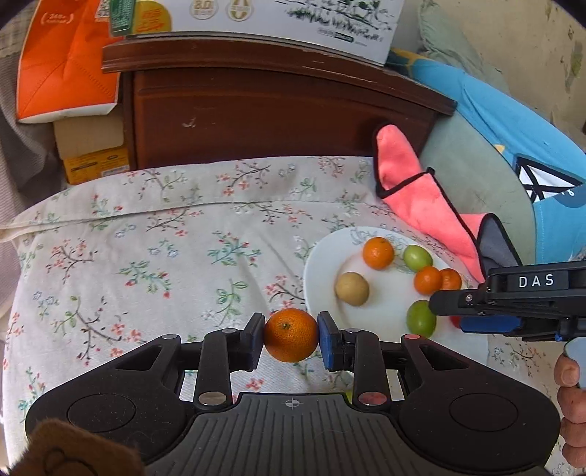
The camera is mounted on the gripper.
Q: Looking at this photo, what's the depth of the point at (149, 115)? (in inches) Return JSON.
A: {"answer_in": 9.2}
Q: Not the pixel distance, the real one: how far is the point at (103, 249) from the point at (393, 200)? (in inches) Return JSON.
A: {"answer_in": 14.4}
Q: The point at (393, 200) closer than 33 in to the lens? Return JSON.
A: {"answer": true}
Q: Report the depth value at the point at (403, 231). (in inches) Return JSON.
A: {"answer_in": 13.7}
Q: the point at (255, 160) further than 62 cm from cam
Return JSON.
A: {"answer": false}
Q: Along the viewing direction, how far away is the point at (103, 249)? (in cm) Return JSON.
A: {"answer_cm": 21.4}
